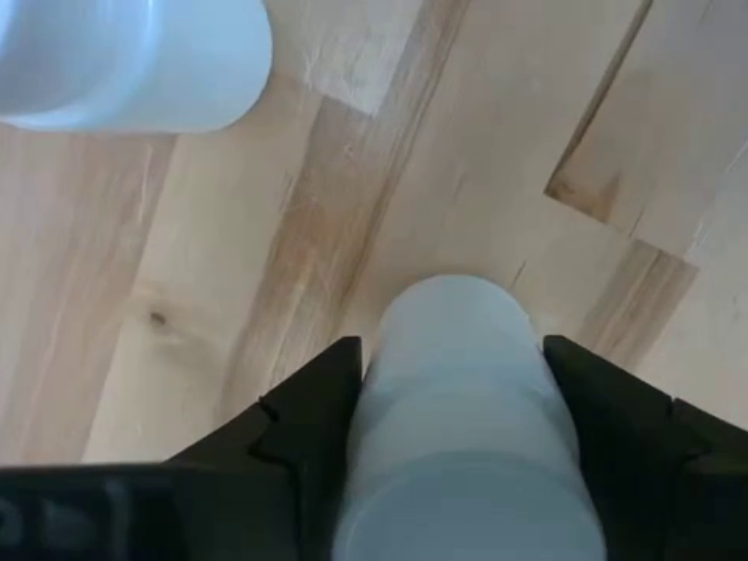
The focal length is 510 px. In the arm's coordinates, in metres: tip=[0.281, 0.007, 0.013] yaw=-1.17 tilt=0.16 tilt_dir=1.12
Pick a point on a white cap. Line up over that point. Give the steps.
White cap: pixel (8, 52)
Spot straight below the gripper: (462, 363)
Offset right in the picture ≈ -0.051 m
Offset up in the picture ≈ 0.055 m
Picture right, in the arm's axes = (cos(yaw), sin(yaw)) = (cos(-1.17), sin(-1.17)) = (0.390, -0.921)
Picture up, in the arm's axes = (-sin(yaw), cos(yaw)) = (0.921, 0.390)
Move = offset right · picture right + offset up · picture up = -0.051 · (0.390, -0.921) + 0.055 · (0.921, 0.390) = (0.031, 0.068) m
Goal = tip + move = (0.281, 0.007) + (0.031, 0.068) = (0.312, 0.075) m
Distance to move = √(0.031² + 0.068²) = 0.075 m
Lined up already (within 0.02 m)? 0.075 ≥ 0.02, so no
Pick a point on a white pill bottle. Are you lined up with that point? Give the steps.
White pill bottle: pixel (58, 64)
Spot straight below the gripper: (462, 363)
Offset right in the picture ≈ -0.050 m
Offset up in the picture ≈ 0.055 m
Picture right, in the arm's axes = (cos(yaw), sin(yaw)) = (cos(-1.17), sin(-1.17)) = (0.390, -0.921)
Picture up, in the arm's axes = (-sin(yaw), cos(yaw)) = (0.921, 0.390)
Move = offset right · picture right + offset up · picture up = -0.050 · (0.390, -0.921) + 0.055 · (0.921, 0.390) = (0.031, 0.068) m
Goal = tip + move = (0.281, 0.007) + (0.031, 0.068) = (0.312, 0.075) m
Distance to move = √(0.031² + 0.068²) = 0.075 m
Lined up (within 0.02 m)? 0.075 ≥ 0.02, so no
